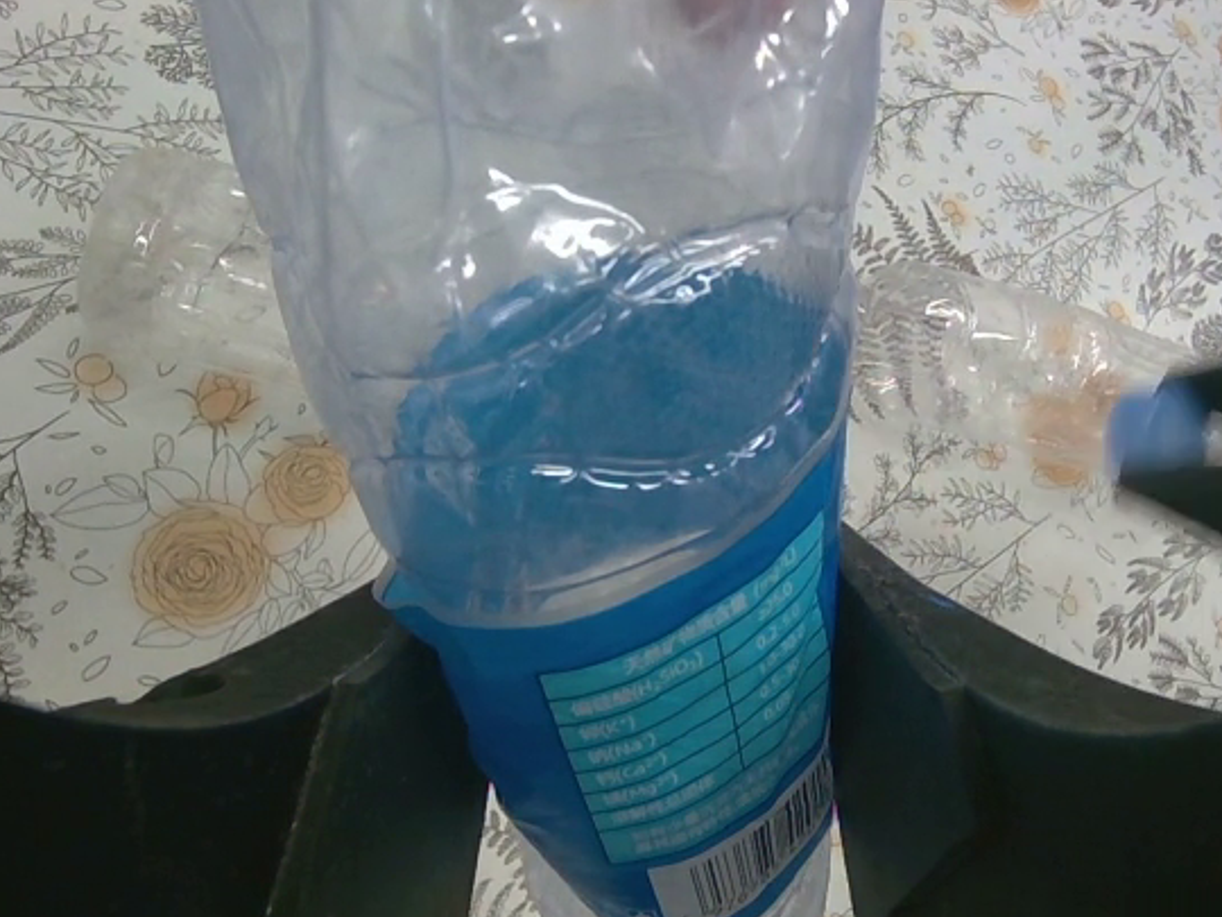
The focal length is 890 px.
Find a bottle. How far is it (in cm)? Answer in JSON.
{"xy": [999, 365], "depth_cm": 41.7}
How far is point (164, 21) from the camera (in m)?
0.32
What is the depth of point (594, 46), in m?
0.09
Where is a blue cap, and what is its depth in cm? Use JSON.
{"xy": [1155, 424], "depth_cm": 24.6}
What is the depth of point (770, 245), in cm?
9.0
